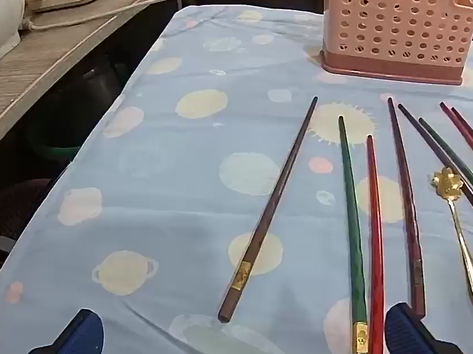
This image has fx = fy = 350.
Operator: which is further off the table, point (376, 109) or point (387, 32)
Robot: point (387, 32)
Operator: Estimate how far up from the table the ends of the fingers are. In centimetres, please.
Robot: about 6.9cm
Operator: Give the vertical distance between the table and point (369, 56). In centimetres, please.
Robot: about 2.3cm
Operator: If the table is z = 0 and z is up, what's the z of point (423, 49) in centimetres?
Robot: about 4.0cm
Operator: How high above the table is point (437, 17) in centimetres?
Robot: about 8.3cm
